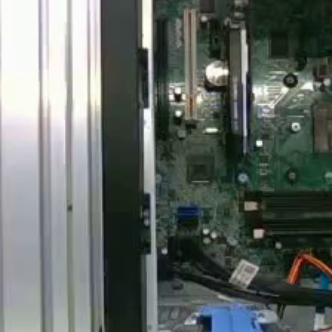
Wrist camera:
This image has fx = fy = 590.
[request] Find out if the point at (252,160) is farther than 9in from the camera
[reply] yes
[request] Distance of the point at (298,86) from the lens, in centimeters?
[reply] 46.8
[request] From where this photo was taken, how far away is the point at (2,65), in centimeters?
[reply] 50.0
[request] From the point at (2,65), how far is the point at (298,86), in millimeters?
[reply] 240
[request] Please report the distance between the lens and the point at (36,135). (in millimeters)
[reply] 491
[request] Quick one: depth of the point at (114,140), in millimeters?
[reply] 307
